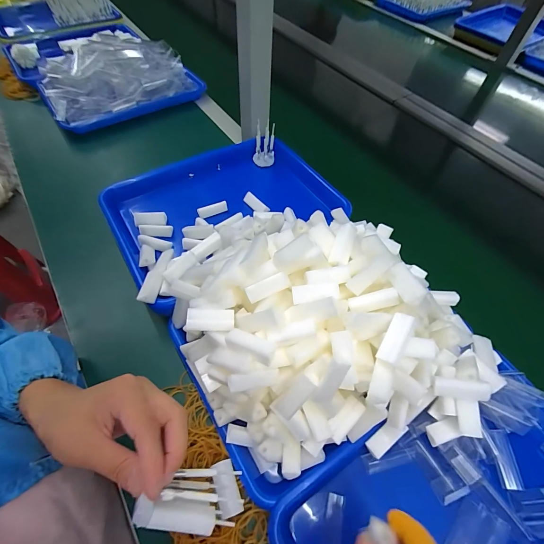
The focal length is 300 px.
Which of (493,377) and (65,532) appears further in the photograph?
(493,377)

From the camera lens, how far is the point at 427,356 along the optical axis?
268 mm

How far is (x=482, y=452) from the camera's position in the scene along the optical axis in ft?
1.045

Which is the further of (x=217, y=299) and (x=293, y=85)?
(x=293, y=85)

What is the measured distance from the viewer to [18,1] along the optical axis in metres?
1.067

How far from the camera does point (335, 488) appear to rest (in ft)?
1.017

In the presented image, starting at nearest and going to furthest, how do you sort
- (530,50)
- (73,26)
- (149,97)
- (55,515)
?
1. (55,515)
2. (149,97)
3. (73,26)
4. (530,50)

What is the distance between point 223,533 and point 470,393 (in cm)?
26.3

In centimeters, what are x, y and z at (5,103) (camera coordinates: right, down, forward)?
(-64.0, -40.6, 72.6)

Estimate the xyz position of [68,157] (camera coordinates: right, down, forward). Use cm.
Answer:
(-45.5, -25.6, 67.6)

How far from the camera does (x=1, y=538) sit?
0.204 m

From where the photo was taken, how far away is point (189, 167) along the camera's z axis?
0.525 meters

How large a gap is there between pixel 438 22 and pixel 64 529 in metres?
1.861

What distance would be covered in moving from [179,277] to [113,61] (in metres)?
0.635

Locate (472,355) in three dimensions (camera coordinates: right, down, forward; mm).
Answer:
(218, 91, 328)

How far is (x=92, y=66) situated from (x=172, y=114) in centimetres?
18.3

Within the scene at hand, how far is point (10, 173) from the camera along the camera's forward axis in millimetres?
1509

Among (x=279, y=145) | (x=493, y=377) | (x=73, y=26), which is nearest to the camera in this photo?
(x=493, y=377)

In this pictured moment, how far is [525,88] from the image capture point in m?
1.057

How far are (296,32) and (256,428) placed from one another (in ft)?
4.317

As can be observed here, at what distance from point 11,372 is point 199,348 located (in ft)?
0.548

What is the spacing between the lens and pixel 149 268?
1.303ft

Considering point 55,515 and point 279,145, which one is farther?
point 279,145
